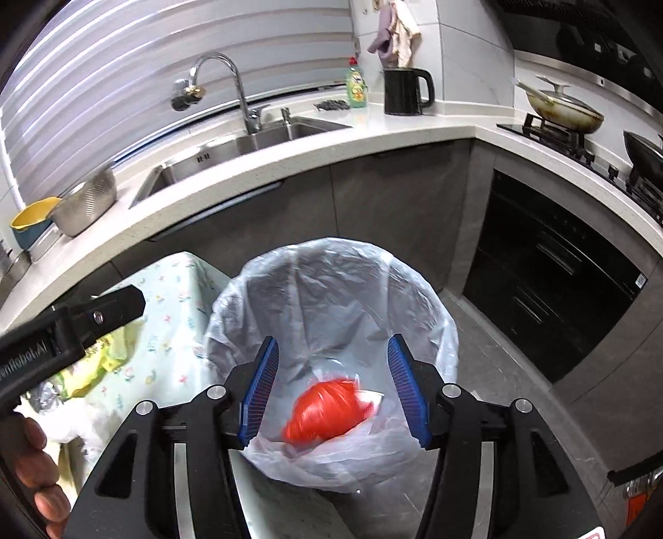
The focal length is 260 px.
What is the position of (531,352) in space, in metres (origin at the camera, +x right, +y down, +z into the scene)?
(0.779, 0.289, 0.760)

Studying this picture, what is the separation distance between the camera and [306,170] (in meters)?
0.474

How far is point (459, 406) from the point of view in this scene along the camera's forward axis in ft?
0.214

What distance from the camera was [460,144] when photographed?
25.05 inches

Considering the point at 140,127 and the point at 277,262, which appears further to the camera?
the point at 140,127

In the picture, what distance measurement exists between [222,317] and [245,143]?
0.758m

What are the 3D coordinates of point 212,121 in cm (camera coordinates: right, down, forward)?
(-45.9, -60.2, 76.8)

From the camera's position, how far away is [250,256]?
1.792 feet

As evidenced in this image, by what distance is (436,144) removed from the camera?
0.596 metres

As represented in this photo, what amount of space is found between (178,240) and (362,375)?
0.431 metres

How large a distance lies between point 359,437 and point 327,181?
48.6cm

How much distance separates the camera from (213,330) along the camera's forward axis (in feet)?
0.797

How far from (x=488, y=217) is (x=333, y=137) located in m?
0.592

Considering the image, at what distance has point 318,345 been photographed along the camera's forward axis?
42.6cm

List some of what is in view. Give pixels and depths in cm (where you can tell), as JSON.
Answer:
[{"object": "dark oven", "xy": [551, 265], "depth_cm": 57.5}, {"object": "floral-cloth table", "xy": [174, 299], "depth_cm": 29.3}, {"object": "clear bag", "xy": [332, 282]}, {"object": "red plastic bag", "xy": [327, 411]}]

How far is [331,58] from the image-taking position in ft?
2.657

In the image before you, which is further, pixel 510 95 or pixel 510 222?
pixel 510 95

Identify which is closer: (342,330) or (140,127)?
(342,330)
